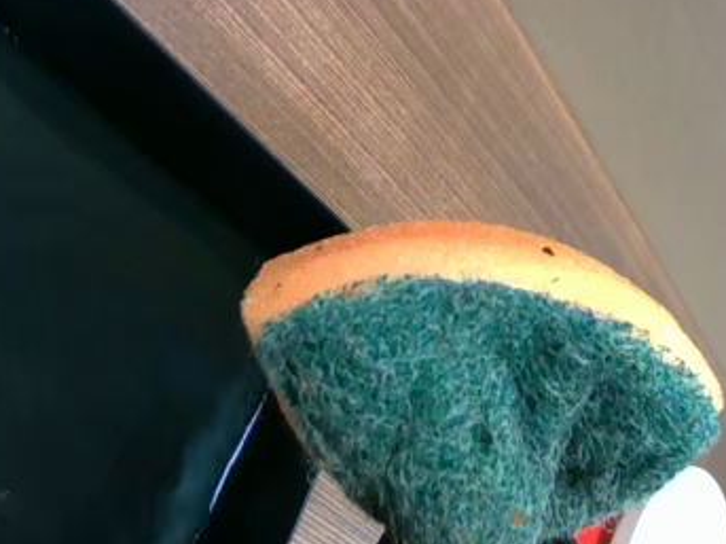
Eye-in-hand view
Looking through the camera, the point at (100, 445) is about 22.9 cm away.
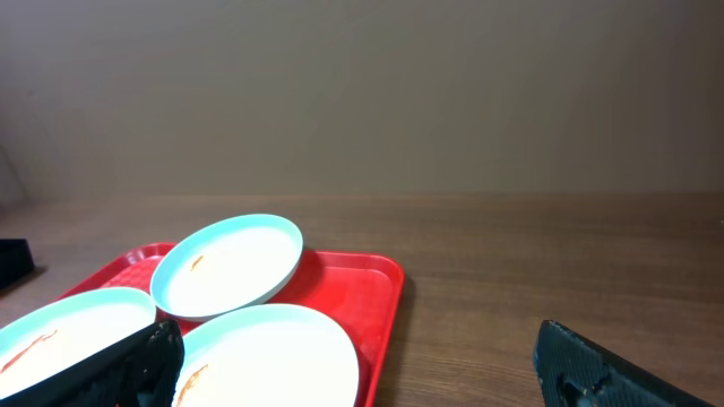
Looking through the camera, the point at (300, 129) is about 61.8 cm away.
